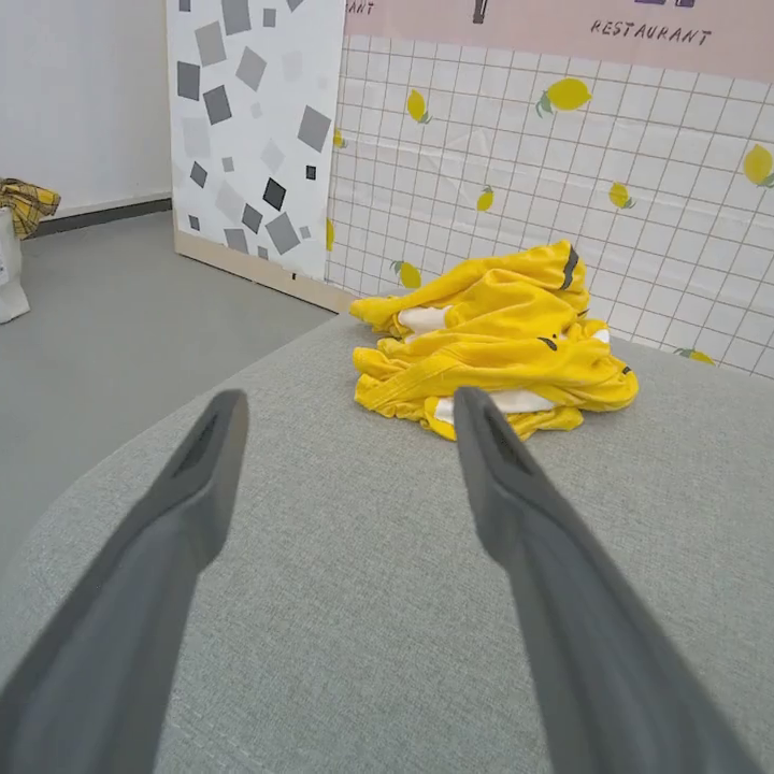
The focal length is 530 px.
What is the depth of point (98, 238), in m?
1.672
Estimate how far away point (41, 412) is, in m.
0.922
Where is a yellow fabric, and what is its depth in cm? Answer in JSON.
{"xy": [521, 342], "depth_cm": 33.0}
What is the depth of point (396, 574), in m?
0.259
